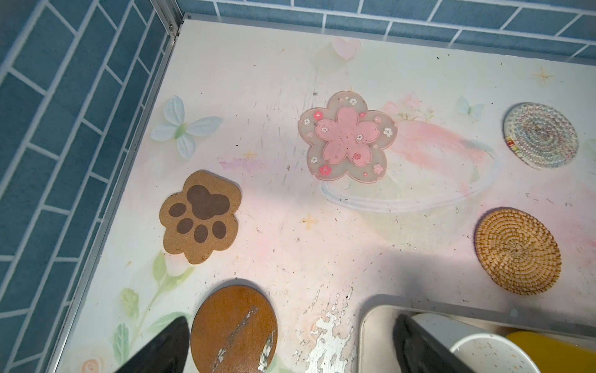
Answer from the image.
- In the image from the wrist camera, what shift lines the gripper up on the pink flower coaster @ 348,134? Round it.
- 9 centimetres right, 2 centimetres up
- Quick check: the scraped brown disc @ 234,324 or the tan paw coaster @ 199,222, which is closer to the claw?
- the scraped brown disc
- Is the gap between the fingertips and the rattan coaster @ 518,254 smaller than 17 centimetres? Answer yes or no.
- no
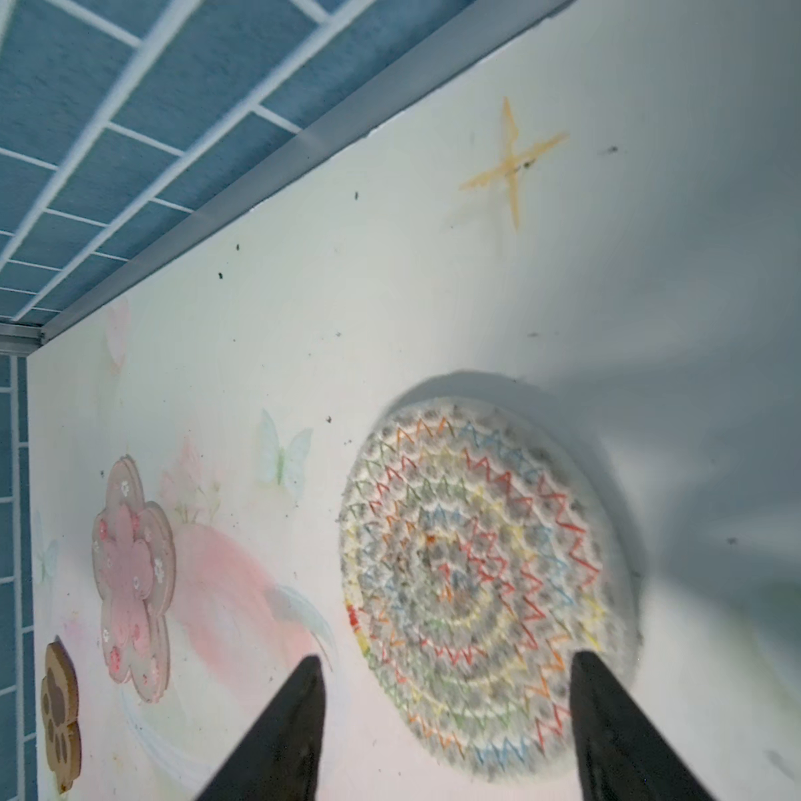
- Is the gap between the fingertips and the pale woven round smaller than 11 centimetres? Answer yes or no.
- yes
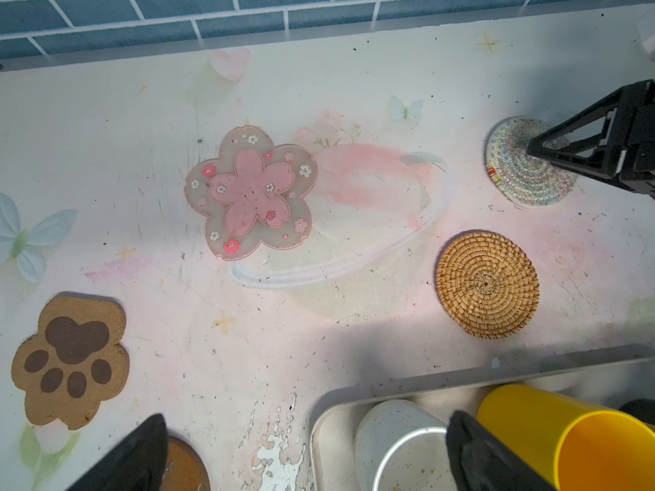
- Is the gap between the fingertips and the pink flower coaster @ 246,188 smaller than 48 centimetres? Answer yes or no.
- yes
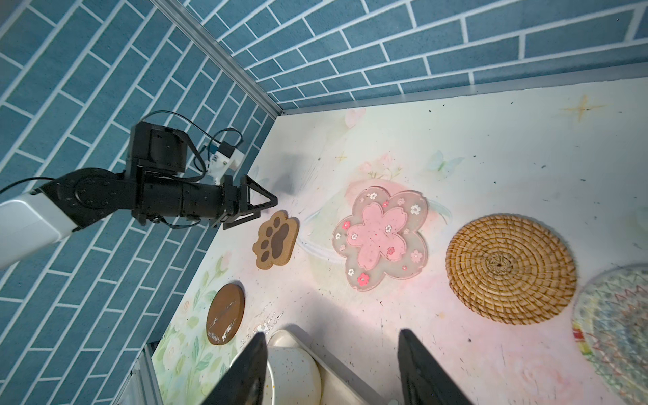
- Is the gap between the fingertips and the brown disc @ 228,304 smaller than 31 centimetres? Answer yes or no.
- no
